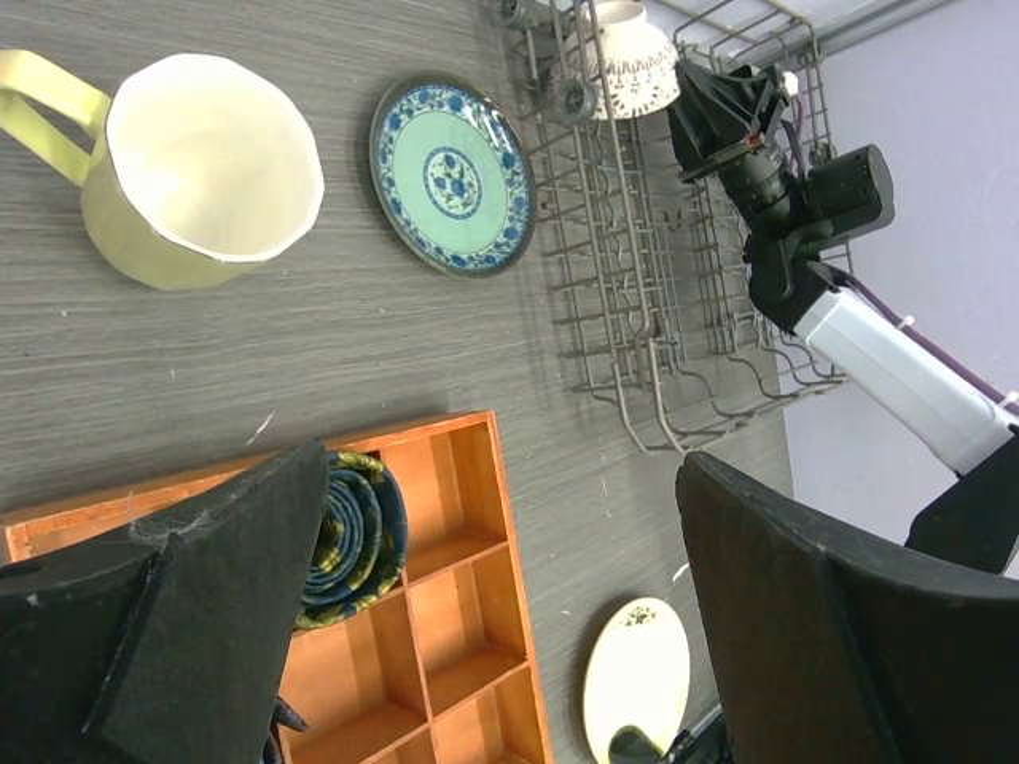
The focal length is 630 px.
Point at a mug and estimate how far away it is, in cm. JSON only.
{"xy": [199, 179], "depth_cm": 31.4}
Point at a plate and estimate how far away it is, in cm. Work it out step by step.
Pixel: (451, 171)
Opposite edges: (413, 79), (491, 274)
Size in pixels = sqrt((491 - 413)^2 + (274 - 79)^2) = 210 px
True size ≈ 14.7 cm
Distance from the camera = focal length * true size / size in pixels = 630 * 14.7 / 210 = 44.1 cm
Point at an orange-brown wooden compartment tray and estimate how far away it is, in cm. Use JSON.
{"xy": [451, 629], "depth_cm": 43.4}
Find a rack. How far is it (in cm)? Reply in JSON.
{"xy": [671, 341], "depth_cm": 63.3}
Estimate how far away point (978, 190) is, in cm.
67.7
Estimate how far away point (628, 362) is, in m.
0.592
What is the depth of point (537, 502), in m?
0.504
